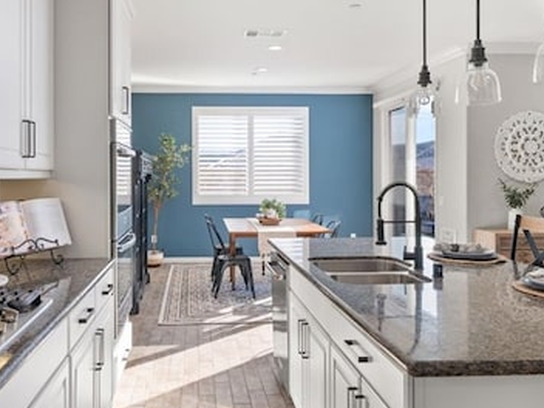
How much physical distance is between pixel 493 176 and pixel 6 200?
5039mm

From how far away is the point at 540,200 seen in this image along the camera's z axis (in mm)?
6683

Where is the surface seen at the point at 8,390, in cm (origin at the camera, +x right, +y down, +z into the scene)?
(-60, 42, 134)

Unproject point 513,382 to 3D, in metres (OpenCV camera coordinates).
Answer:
(0.56, 0.42, 1.47)

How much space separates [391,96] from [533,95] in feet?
8.27

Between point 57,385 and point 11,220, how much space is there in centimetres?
115

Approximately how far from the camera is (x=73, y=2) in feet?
10.8

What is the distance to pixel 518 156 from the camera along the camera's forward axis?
6622mm

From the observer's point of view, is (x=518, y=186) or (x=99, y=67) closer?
(x=99, y=67)

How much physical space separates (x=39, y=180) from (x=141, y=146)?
20.5ft

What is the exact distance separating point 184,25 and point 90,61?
2365 mm

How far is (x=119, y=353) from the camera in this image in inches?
142

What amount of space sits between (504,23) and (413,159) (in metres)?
2.93

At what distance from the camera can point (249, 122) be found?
31.8 feet

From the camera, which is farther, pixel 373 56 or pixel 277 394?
pixel 373 56

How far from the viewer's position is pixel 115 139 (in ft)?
10.9

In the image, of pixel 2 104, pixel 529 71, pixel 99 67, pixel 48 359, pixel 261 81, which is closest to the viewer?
pixel 48 359

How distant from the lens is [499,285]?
2427 mm

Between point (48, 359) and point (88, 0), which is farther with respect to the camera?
point (88, 0)

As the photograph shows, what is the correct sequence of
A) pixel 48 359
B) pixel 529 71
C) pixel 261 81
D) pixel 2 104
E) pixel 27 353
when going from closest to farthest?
pixel 27 353 < pixel 48 359 < pixel 2 104 < pixel 529 71 < pixel 261 81

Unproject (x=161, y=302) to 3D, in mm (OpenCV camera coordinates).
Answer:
(-1189, 1054, 6491)

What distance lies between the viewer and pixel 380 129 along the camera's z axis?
31.5ft

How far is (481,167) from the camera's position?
21.7 ft
